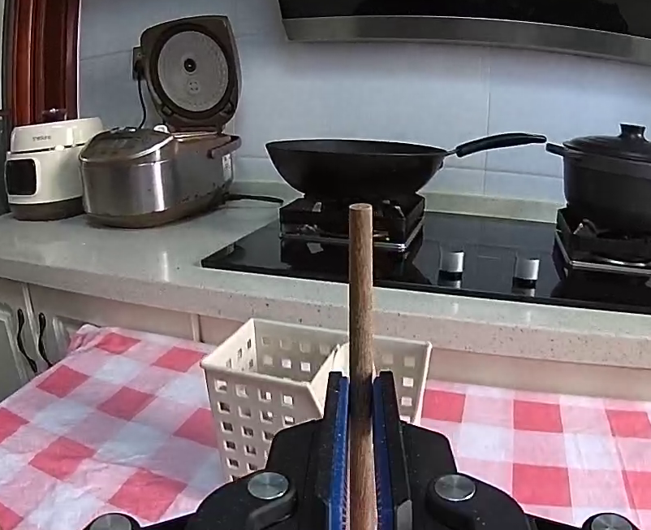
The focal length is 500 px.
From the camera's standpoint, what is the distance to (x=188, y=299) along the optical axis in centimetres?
64.9

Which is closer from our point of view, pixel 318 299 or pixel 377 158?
pixel 318 299

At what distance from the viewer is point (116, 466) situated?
1.418 ft

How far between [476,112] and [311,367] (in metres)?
0.822

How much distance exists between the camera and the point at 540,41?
33.67 inches

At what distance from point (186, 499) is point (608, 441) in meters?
0.426

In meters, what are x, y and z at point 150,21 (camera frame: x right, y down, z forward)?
(-0.488, -0.662, 1.203)

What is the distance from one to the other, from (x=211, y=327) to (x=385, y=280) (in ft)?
0.806

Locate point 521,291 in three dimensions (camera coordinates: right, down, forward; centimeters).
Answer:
(24.7, 3.3, 60.1)

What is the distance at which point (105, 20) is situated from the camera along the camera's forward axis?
4.092 feet

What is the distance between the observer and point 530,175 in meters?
1.032

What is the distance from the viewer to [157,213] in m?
0.928

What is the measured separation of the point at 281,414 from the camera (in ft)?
1.089

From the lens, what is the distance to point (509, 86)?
986mm

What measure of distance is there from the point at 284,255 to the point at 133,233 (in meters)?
0.353

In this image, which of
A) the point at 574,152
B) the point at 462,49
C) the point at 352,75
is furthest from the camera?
the point at 352,75

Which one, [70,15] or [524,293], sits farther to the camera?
[70,15]

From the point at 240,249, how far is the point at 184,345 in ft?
0.569

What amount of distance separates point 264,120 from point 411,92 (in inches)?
14.32

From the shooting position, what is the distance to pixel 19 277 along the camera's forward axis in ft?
2.518

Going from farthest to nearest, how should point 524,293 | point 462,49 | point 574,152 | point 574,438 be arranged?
point 462,49, point 574,152, point 524,293, point 574,438

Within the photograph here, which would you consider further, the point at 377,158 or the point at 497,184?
the point at 497,184

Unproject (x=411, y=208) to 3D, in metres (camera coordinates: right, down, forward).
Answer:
(0.143, -0.094, 0.824)
